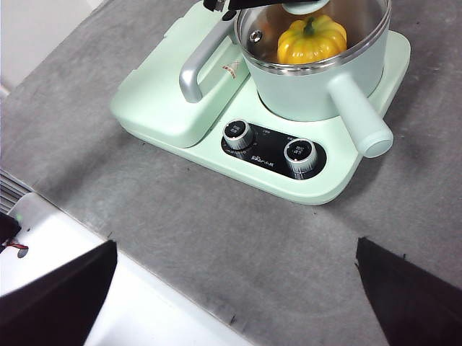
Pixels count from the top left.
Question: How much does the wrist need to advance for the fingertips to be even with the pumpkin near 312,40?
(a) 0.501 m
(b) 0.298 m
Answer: b

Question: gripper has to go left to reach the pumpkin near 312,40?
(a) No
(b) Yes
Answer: a

